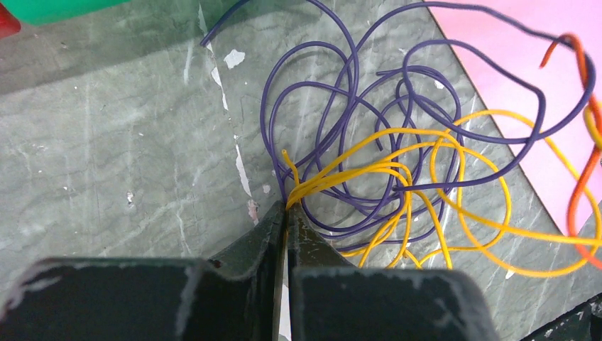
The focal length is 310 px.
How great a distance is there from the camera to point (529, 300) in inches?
9.64

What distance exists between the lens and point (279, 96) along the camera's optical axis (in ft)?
0.459

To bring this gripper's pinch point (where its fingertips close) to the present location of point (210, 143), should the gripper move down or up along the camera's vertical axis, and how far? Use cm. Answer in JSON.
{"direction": "up", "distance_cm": 3.0}

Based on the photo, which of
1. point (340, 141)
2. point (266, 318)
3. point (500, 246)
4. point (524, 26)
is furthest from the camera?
point (500, 246)

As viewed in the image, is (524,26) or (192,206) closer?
(192,206)

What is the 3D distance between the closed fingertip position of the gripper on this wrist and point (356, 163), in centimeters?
4.4

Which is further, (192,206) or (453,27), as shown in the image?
(453,27)

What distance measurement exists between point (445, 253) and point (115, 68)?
0.601ft

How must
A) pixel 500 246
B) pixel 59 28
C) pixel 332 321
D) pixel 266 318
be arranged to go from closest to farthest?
pixel 332 321 < pixel 266 318 < pixel 59 28 < pixel 500 246

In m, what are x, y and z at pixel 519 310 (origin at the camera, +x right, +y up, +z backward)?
(0.176, -0.110, -0.243)

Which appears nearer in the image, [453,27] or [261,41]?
[261,41]

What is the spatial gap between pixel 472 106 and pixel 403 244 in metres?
0.091

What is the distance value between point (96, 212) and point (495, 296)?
0.869 feet

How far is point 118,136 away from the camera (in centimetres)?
12.2

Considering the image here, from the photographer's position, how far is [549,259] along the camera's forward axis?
0.241 m

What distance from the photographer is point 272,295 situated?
0.265 ft

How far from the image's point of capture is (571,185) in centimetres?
22.6

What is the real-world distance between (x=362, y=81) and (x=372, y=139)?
29mm

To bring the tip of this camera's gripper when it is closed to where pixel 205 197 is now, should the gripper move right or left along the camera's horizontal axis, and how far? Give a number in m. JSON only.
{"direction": "left", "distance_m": 0.037}

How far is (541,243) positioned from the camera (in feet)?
0.765

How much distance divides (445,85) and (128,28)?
15.4cm

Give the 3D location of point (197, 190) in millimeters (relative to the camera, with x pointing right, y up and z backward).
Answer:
(-46, -8, -137)

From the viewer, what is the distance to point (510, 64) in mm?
181

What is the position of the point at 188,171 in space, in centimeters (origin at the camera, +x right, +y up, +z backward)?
(-4.9, 0.0, -13.4)

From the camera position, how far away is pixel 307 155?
0.151 m

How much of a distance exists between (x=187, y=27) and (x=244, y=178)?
0.221 feet

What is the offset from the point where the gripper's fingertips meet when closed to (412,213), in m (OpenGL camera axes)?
(0.073, -0.007, -0.032)
